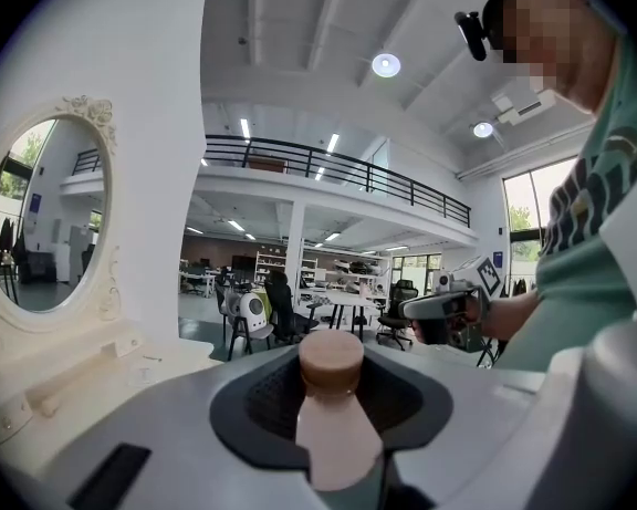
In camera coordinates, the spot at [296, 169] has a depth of 3.21 m.
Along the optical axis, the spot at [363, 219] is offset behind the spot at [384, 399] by 3.68 m.
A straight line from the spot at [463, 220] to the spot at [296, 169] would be 5.28 m long.
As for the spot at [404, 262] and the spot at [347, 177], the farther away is the spot at [404, 262].
